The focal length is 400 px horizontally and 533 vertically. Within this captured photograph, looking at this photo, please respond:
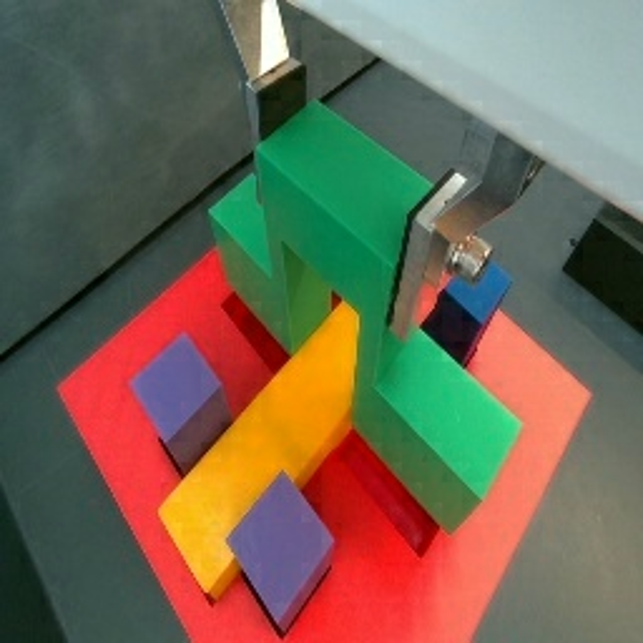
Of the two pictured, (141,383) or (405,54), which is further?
(141,383)

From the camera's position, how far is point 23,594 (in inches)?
8.75

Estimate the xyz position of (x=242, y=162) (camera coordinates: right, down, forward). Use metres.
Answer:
(-0.072, -0.123, 0.398)

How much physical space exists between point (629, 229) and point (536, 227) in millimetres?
76

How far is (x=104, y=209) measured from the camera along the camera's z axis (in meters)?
0.325

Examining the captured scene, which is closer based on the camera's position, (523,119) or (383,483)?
(523,119)

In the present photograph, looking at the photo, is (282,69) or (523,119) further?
(282,69)

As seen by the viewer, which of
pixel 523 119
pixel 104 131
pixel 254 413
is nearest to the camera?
pixel 523 119

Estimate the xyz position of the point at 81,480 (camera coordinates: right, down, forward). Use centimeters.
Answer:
(-15.7, 8.0, 26.4)

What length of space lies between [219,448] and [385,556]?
0.093 m

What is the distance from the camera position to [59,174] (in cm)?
30.6

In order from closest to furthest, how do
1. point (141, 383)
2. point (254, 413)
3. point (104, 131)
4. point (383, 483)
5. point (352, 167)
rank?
1. point (352, 167)
2. point (141, 383)
3. point (254, 413)
4. point (383, 483)
5. point (104, 131)

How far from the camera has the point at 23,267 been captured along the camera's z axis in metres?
0.299

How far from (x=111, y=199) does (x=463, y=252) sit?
312 mm

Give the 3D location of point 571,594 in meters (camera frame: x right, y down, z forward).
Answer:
(0.159, 0.125, 0.240)

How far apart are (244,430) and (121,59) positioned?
271mm

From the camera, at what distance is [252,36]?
0.133 meters

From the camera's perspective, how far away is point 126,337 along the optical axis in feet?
0.813

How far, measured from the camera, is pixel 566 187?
1.279 feet

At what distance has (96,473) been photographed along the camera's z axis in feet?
0.874

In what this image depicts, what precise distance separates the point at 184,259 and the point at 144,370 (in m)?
0.180

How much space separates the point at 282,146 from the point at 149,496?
6.07 inches

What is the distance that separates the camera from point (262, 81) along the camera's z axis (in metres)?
0.137
